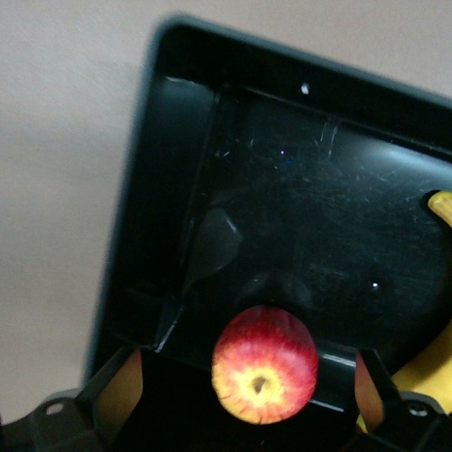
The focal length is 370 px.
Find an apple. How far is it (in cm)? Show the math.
Location: (265, 358)
Edge pixels: (265, 305), (265, 423)
Size in the image = 423 - 305 = 118 px
True size ≈ 7.5 cm
Depth = focal length · true size / size in the image = 370 · 7.5 / 118 = 23.5 cm
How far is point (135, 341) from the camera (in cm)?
24.8
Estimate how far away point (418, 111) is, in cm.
17.8
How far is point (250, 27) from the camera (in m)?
0.24
